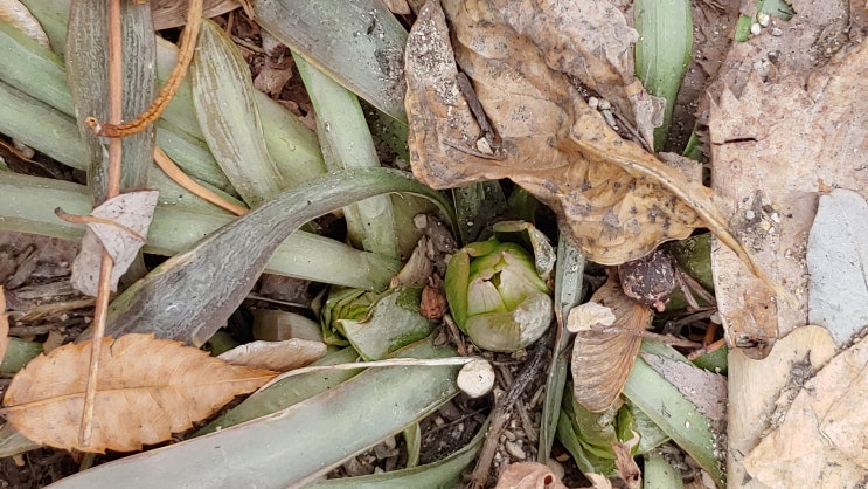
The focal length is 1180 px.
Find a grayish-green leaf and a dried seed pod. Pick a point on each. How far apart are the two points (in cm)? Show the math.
Grayish-green leaf: pixel (240, 257), depth ≈ 27.9 cm
Dried seed pod: pixel (648, 279), depth ≈ 29.0 cm
Offset in the image plane ≈ 9.9 cm
Depth offset = 29.0 − 27.9 = 1.1 cm
Total distance = √(offset in the image plane² + depth offset²) = √(9.9² + 1.1²) = 10.0 cm
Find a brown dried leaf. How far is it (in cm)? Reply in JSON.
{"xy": [608, 349], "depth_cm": 29.0}
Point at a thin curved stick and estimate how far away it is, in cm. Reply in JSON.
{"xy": [193, 184], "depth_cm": 28.8}
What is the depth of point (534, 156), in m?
0.286
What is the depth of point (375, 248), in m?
0.304
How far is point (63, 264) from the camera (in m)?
0.295
